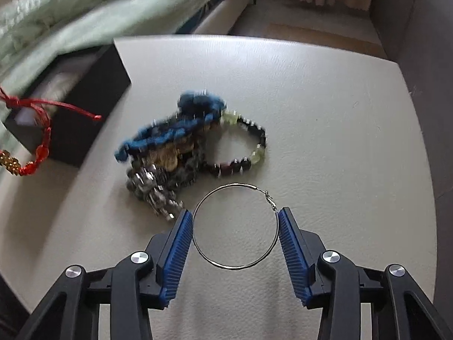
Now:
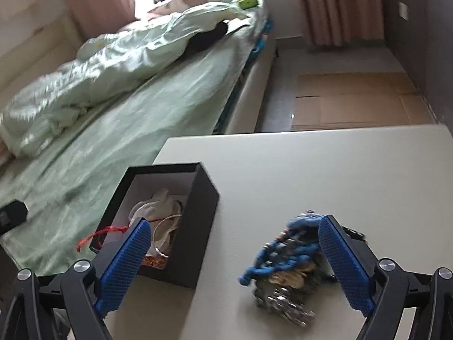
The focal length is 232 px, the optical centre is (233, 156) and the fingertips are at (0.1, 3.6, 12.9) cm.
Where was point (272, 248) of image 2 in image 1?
[155, 124]
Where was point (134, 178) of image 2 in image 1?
[58, 64]
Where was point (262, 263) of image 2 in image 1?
[142, 139]
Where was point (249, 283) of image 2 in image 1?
[125, 160]
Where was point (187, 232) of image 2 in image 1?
[79, 98]
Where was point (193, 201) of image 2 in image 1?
[94, 71]
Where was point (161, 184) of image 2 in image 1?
[79, 68]
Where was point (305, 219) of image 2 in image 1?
[191, 93]
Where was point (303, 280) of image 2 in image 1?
[177, 162]
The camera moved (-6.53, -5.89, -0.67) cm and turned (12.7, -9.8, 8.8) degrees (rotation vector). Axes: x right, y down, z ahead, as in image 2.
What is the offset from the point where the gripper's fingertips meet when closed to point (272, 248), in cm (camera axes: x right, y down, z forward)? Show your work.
In image 1: (155, 124)
Lens distortion: small
Without the rotation = (155, 124) rotated by (-12.7, 9.8, -8.8) degrees = (197, 185)
Parallax in x = 197 - 272 = -75 px
Pixels from centre = 197 - 233 = -36 px
Depth = (focal length * move right - pixels from centre * move ahead) / parallax = (232 * (-6.53) - (-36) * (-0.67)) / (-75) = (-1514.96 - 24.12) / (-75) = -1539.08 / (-75) = 20.5 cm
Right of the camera: about 3.6 cm
Down from the camera: about 8.7 cm
From the fingertips = (right, down, depth) - fingertips = (3.6, 8.7, 20.5) - (0.1, 3.6, 12.9) = (3.5, 5.1, 7.6) cm
Would the fingertips close on that exact spot? no
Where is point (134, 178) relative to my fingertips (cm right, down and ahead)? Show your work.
In image 1: (58, 64)
Lens distortion: too large to triangulate
Estimated depth: about 27.2 cm
Right of the camera: about -12.5 cm
Down from the camera: about 2.8 cm
From the fingertips = (right, down, depth) - fingertips = (-12.5, 2.8, 27.2) - (0.1, 3.6, 12.9) = (-12.6, -0.8, 14.3) cm
Would the fingertips close on that exact spot? no
